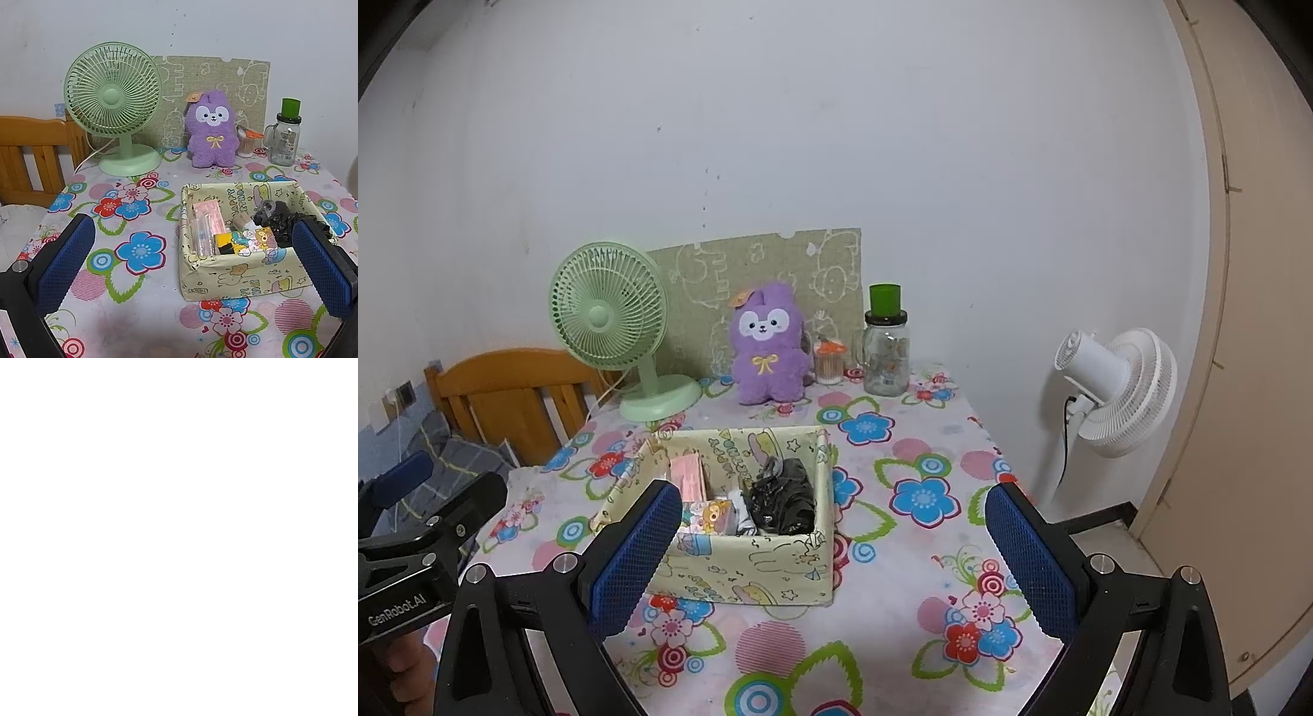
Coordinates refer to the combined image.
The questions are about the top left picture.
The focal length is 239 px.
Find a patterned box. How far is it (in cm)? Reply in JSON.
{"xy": [244, 280], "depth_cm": 25.2}
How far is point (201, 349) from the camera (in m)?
0.205
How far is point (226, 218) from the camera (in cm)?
39.0
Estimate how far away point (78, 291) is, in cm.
26.9
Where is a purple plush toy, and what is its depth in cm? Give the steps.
Pixel: (211, 131)
Edges: (188, 133), (236, 126)
Apparent size = √((236 - 188)² + (133 - 126)²) = 49 px
True size ≈ 13.4 cm
Depth = focal length × true size / apparent size = 239 × 13.4 / 49 = 65.4 cm
